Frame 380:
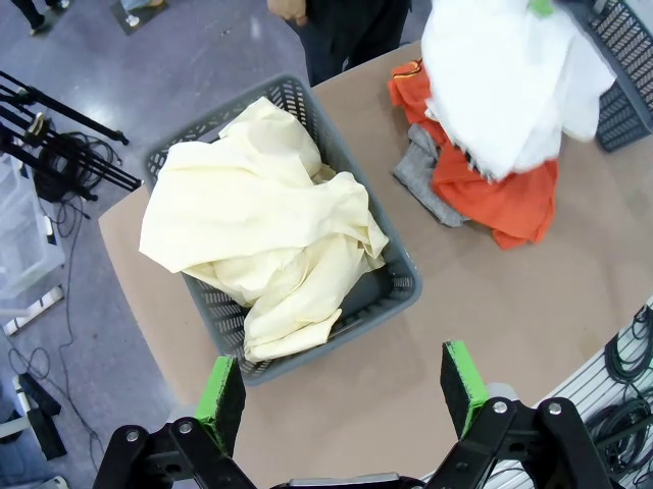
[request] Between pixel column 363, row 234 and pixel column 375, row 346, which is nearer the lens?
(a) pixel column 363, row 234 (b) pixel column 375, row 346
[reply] (a) pixel column 363, row 234
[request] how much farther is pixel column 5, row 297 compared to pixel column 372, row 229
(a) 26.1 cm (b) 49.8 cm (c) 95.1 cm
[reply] (c) 95.1 cm
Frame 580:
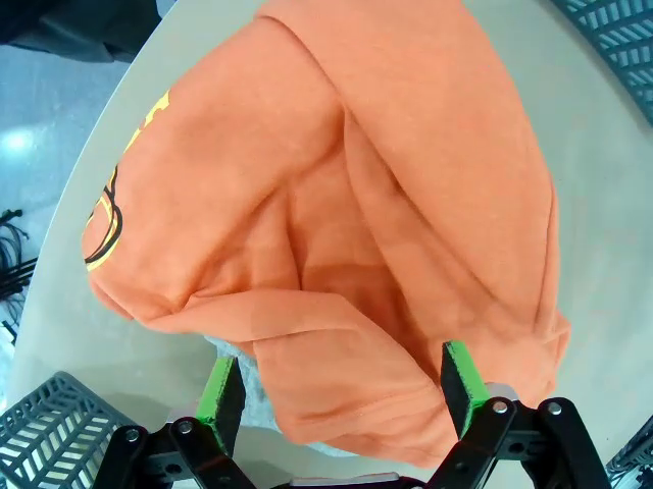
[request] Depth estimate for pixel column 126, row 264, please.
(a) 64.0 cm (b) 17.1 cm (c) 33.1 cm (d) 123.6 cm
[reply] (b) 17.1 cm
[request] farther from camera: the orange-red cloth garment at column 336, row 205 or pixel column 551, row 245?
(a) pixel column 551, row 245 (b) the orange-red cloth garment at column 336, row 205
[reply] (b) the orange-red cloth garment at column 336, row 205
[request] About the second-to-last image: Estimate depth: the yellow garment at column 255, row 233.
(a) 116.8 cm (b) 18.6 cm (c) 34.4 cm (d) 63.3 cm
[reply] (c) 34.4 cm
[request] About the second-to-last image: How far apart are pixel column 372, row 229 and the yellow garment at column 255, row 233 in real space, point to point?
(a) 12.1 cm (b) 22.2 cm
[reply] (a) 12.1 cm
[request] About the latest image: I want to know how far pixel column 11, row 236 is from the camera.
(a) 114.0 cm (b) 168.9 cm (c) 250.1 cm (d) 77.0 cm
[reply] (a) 114.0 cm
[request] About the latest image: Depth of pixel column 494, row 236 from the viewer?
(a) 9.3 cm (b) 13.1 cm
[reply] (b) 13.1 cm
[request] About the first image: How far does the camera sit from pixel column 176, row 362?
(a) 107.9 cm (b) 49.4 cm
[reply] (b) 49.4 cm
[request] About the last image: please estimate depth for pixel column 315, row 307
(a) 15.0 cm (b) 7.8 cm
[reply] (a) 15.0 cm
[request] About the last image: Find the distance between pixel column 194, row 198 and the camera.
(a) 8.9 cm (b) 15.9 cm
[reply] (b) 15.9 cm
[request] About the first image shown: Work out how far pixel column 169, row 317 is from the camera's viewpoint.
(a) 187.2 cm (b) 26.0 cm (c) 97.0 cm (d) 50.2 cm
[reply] (d) 50.2 cm
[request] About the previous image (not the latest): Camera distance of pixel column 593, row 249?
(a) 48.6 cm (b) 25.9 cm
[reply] (a) 48.6 cm
